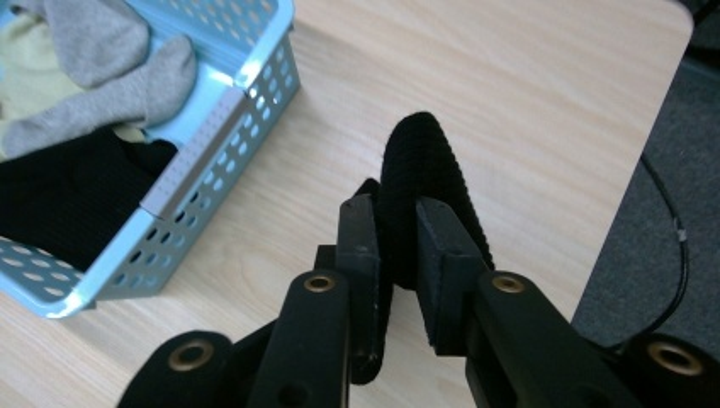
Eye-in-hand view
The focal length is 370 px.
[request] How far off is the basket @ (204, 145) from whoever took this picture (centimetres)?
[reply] 19.1 centimetres
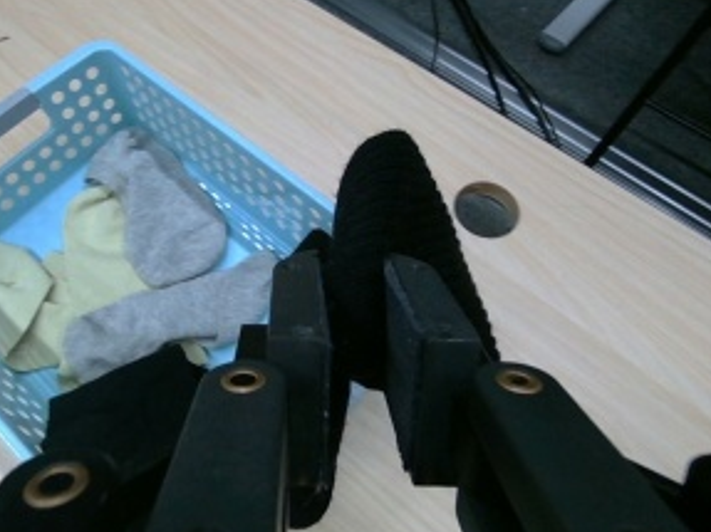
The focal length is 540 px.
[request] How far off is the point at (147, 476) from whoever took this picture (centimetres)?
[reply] 6.3 centimetres
